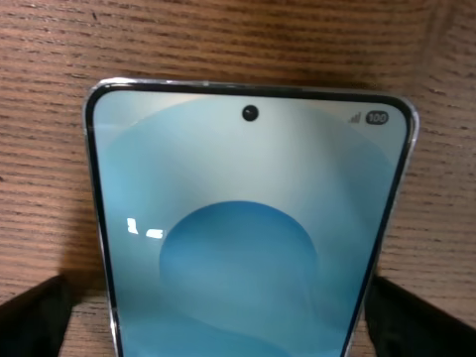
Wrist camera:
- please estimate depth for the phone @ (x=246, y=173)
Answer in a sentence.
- In camera coordinates, the phone has a depth of 2.9 in.
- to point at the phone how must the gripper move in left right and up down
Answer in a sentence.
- Relative to where the gripper currently aims, the phone lies 0.2 in to the right and 1.6 in up.
